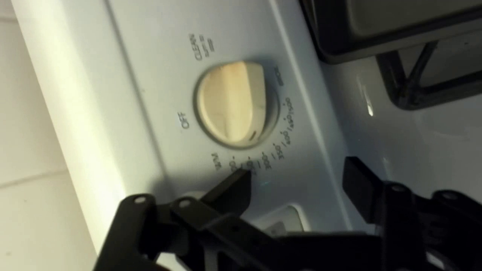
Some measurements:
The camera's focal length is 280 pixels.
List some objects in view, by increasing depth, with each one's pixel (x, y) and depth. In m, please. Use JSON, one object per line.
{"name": "white stove", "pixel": [118, 80], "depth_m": 0.136}
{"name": "black pan", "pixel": [342, 31], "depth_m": 0.257}

